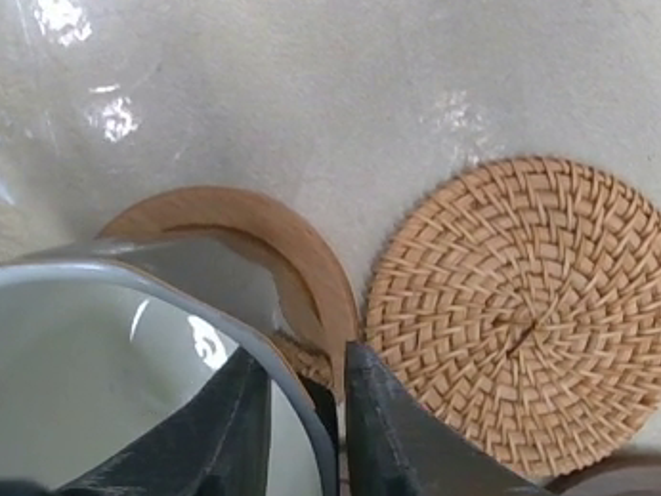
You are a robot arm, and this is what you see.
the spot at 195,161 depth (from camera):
225 mm
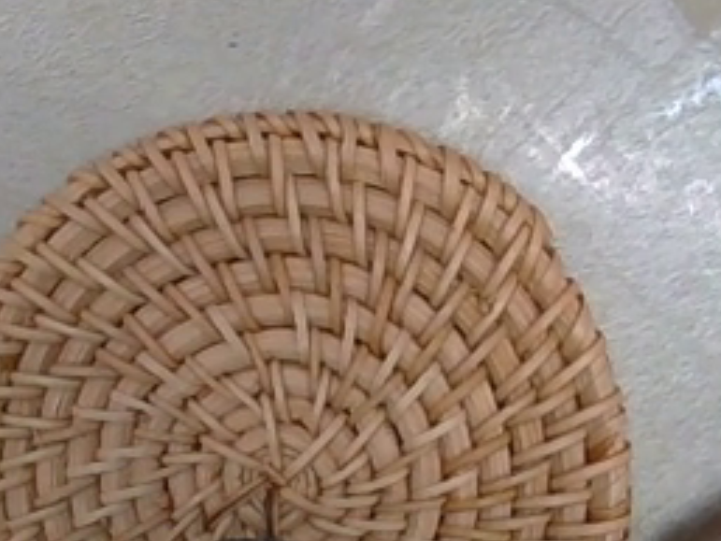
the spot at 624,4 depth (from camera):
151 mm
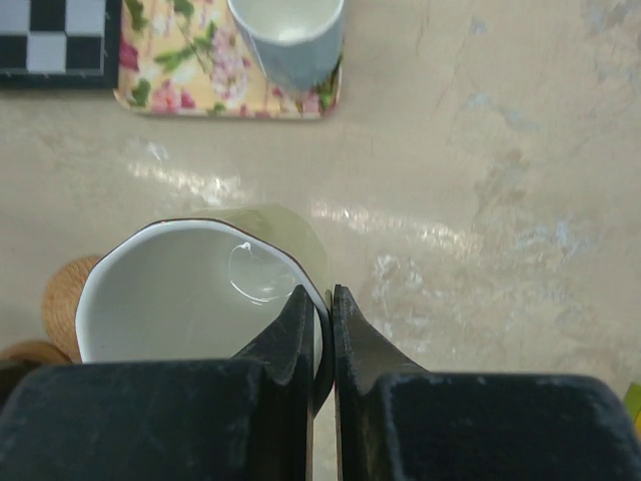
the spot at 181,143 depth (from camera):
378 mm
